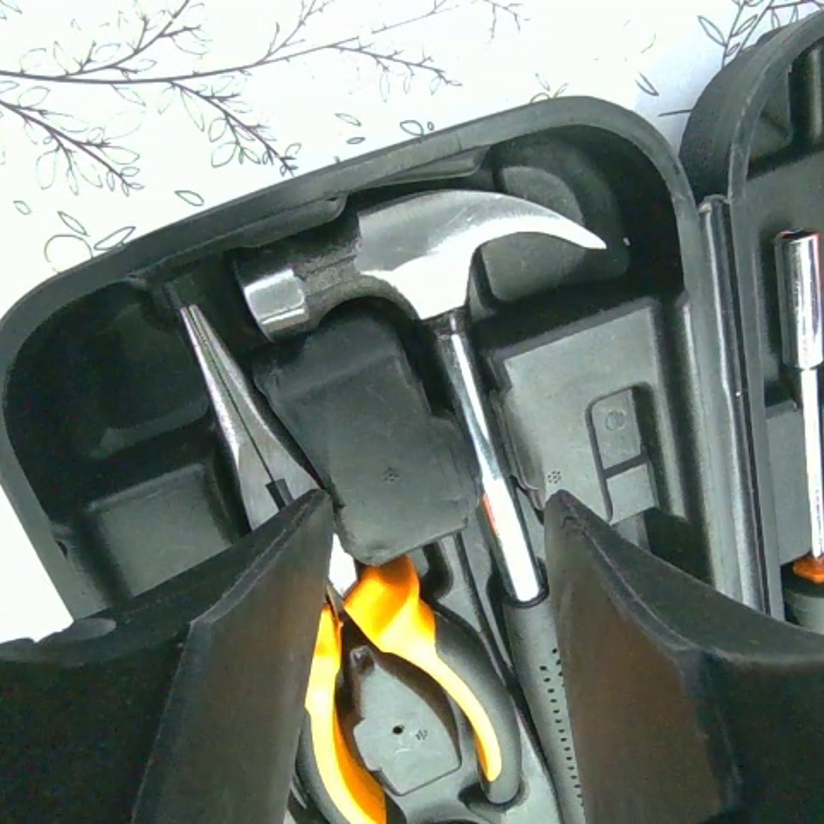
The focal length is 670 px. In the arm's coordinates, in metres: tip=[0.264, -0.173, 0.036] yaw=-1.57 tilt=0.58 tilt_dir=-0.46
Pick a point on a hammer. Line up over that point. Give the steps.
Hammer: pixel (407, 249)
Going straight down, the gripper lands at: (432, 500)
Offset right in the image ≈ -0.004 m
Offset up in the image ≈ 0.056 m
Image right, in the arm's axes = (cos(yaw), sin(yaw)) = (cos(-1.57), sin(-1.57)) = (0.001, -1.000)
Image up, in the arm's axes = (-sin(yaw), cos(yaw)) = (1.000, 0.001)
Move = offset right × image right + offset up × image up = -0.004 × (0.001, -1.000) + 0.056 × (1.000, 0.001) = (0.056, 0.004) m
New position = tip + move = (0.264, -0.173) + (0.056, 0.004) = (0.320, -0.169) m
Length of the move = √(0.056² + 0.004²) = 0.056 m
Already lined up (within 0.02 m)? 0.056 ≥ 0.02, so no
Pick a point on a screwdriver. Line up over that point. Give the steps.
Screwdriver: pixel (797, 248)
Going straight down, the gripper lands at: (432, 500)
Offset right in the image ≈ 0.089 m
Offset up in the image ≈ 0.054 m
Image right, in the arm's axes = (cos(yaw), sin(yaw)) = (cos(-1.57), sin(-1.57)) = (0.001, -1.000)
Image up, in the arm's axes = (-sin(yaw), cos(yaw)) = (1.000, 0.001)
Move = offset right × image right + offset up × image up = 0.089 × (0.001, -1.000) + 0.054 × (1.000, 0.001) = (0.054, -0.089) m
New position = tip + move = (0.264, -0.173) + (0.054, -0.089) = (0.318, -0.262) m
Length of the move = √(0.054² + (-0.089)²) = 0.104 m
Already lined up (within 0.02 m)? 0.104 ≥ 0.02, so no
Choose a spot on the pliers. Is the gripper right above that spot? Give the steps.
Pliers: pixel (376, 596)
Going straight down, the gripper lands at: (432, 500)
Offset right in the image ≈ -0.013 m
Offset up in the image ≈ -0.024 m
Image right, in the arm's axes = (cos(yaw), sin(yaw)) = (cos(-1.57), sin(-1.57)) = (0.001, -1.000)
Image up, in the arm's axes = (-sin(yaw), cos(yaw)) = (1.000, 0.001)
Move = offset right × image right + offset up × image up = -0.013 × (0.001, -1.000) + (-0.024) × (1.000, 0.001) = (-0.024, 0.013) m
New position = tip + move = (0.264, -0.173) + (-0.024, 0.013) = (0.240, -0.160) m
Length of the move = √((-0.024)² + 0.013²) = 0.027 m
Lined up (within 0.02 m)? 0.027 ≥ 0.02, so no
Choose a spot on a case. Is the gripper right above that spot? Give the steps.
Case: pixel (641, 399)
Going straight down, the gripper lands at: (432, 500)
Offset right in the image ≈ 0.051 m
Offset up in the image ≈ 0.020 m
Image right, in the arm's axes = (cos(yaw), sin(yaw)) = (cos(-1.57), sin(-1.57)) = (0.001, -1.000)
Image up, in the arm's axes = (-sin(yaw), cos(yaw)) = (1.000, 0.001)
Move = offset right × image right + offset up × image up = 0.051 × (0.001, -1.000) + 0.020 × (1.000, 0.001) = (0.020, -0.051) m
New position = tip + move = (0.264, -0.173) + (0.020, -0.051) = (0.284, -0.224) m
Length of the move = √(0.020² + (-0.051)²) = 0.055 m
Lined up (within 0.02 m)? 0.055 ≥ 0.02, so no
